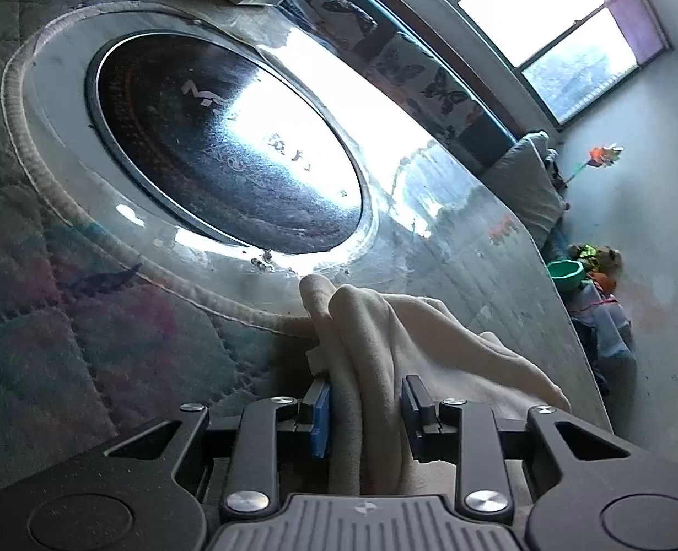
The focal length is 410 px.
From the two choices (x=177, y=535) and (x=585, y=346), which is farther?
(x=585, y=346)

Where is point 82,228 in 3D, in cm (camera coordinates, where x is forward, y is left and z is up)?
(13.1, 9.6, 1.8)

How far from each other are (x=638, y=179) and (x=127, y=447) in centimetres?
283.4

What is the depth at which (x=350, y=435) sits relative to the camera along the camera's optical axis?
128mm

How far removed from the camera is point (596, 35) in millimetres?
2171

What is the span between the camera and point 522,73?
8.039 ft

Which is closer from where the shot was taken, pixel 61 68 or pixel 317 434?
pixel 317 434

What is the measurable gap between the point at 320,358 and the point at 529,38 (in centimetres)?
300.8

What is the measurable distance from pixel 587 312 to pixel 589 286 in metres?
0.151

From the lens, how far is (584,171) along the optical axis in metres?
2.432

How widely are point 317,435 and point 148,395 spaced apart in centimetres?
5.7

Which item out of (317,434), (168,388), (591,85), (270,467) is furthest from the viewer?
(591,85)

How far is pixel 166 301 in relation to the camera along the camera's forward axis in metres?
0.143

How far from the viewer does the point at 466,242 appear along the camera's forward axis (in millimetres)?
421

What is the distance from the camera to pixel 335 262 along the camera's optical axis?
23.4 cm

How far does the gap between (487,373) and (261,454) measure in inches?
6.78

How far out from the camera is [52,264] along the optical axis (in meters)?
0.115

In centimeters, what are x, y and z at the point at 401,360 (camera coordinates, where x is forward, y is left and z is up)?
(17.1, -2.6, -3.6)

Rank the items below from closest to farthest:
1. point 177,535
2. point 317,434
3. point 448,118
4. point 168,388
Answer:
point 177,535 → point 317,434 → point 168,388 → point 448,118

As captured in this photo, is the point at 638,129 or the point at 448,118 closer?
the point at 448,118

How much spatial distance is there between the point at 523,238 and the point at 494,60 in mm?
2245

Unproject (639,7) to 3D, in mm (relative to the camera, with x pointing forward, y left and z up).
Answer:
(1901, -2143, 1999)

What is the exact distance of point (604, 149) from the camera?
2075 millimetres
